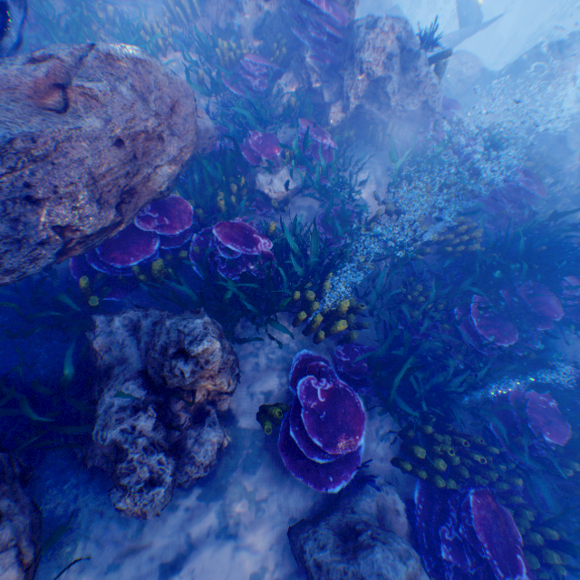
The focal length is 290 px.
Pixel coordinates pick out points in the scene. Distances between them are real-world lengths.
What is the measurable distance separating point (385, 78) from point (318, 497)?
8.19 m

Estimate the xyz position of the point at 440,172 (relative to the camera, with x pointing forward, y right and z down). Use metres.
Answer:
(7.05, 3.67, -2.85)

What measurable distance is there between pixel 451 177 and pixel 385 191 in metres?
1.42

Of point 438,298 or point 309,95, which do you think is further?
point 309,95

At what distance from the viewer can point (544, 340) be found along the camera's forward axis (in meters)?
6.79

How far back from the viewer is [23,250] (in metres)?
3.34

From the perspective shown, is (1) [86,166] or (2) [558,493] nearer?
(1) [86,166]

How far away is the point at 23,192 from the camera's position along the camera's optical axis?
3.20m

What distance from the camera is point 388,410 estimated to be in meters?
4.59

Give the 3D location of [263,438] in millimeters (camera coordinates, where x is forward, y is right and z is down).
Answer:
(4203, -387, 2148)

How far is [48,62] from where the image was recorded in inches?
138

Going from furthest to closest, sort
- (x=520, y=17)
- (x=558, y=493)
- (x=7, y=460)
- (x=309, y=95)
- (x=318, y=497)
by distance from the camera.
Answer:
(x=520, y=17)
(x=309, y=95)
(x=558, y=493)
(x=318, y=497)
(x=7, y=460)

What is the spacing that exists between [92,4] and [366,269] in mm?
9930

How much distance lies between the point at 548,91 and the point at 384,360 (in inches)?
665

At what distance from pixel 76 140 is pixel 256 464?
4755 millimetres

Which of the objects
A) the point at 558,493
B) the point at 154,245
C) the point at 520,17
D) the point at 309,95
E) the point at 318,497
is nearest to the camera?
the point at 318,497

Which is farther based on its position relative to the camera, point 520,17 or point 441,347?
point 520,17

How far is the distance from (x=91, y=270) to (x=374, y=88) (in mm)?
7031

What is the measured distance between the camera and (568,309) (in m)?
6.76

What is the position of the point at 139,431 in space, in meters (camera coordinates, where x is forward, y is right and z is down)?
(2.95, -1.53, 1.44)

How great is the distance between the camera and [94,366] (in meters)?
3.82

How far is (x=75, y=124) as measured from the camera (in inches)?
136

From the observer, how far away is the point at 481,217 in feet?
21.6
